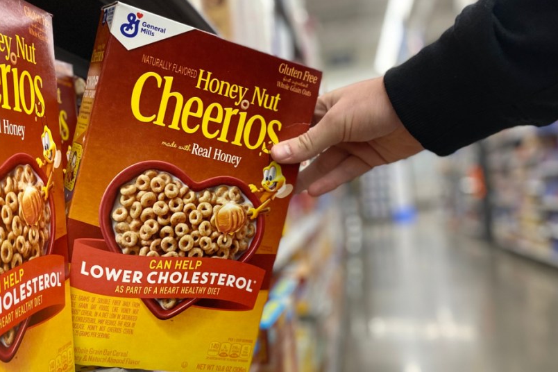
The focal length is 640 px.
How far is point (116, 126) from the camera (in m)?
0.50
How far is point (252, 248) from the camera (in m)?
0.55
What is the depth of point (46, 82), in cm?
47.8
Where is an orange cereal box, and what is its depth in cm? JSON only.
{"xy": [178, 193], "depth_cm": 51.9}
